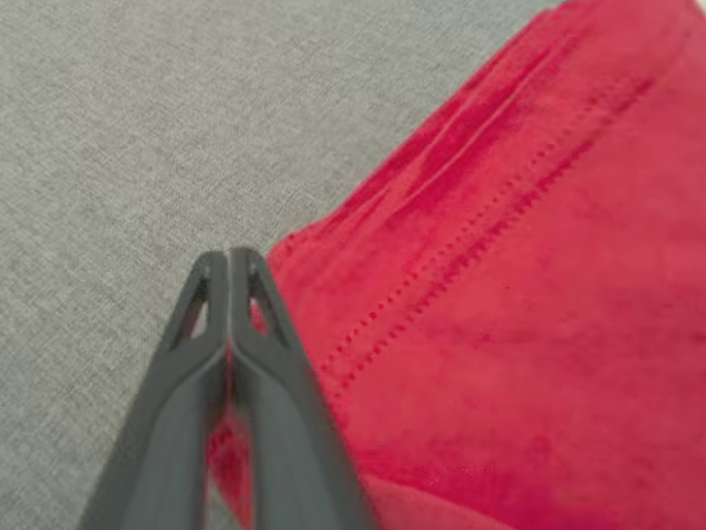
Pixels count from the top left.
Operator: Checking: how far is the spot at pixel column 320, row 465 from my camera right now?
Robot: Approximately 6.3 cm
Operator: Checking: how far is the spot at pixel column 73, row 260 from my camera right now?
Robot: Approximately 14.6 cm
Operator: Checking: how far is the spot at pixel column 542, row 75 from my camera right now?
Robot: Approximately 11.8 cm
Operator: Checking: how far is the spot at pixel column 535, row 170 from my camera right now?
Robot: Approximately 11.5 cm
